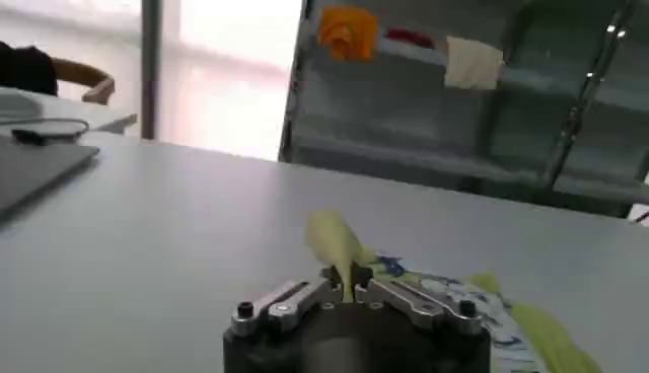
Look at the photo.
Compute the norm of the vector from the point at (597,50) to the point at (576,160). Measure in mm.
845
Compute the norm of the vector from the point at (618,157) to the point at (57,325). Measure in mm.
2301
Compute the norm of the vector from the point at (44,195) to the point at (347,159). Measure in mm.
1273
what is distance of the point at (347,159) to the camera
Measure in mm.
1565
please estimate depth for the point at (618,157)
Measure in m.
1.74
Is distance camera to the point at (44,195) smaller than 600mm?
yes
